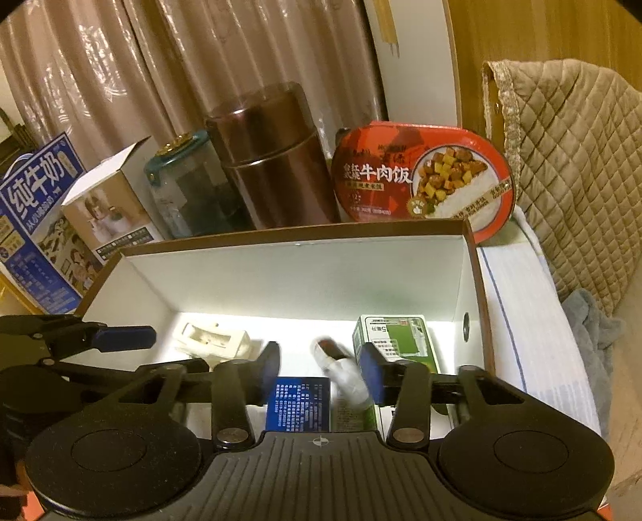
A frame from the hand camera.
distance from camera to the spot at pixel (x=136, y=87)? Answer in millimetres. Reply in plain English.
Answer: The spot at pixel (x=136, y=87) is at a depth of 952 millimetres.
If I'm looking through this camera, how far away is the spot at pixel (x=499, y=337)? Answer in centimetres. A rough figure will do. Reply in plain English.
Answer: The distance from the camera to the spot at pixel (x=499, y=337) is 23 centimetres.
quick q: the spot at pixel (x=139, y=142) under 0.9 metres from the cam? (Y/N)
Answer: Y.
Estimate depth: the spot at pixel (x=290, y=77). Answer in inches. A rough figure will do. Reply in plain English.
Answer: In camera coordinates, the spot at pixel (x=290, y=77) has a depth of 38 inches.
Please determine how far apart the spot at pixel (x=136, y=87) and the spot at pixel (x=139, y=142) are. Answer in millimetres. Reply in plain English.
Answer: The real-world distance between the spot at pixel (x=136, y=87) and the spot at pixel (x=139, y=142) is approximately 1058 millimetres.
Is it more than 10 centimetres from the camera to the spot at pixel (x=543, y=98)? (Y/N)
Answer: Y.
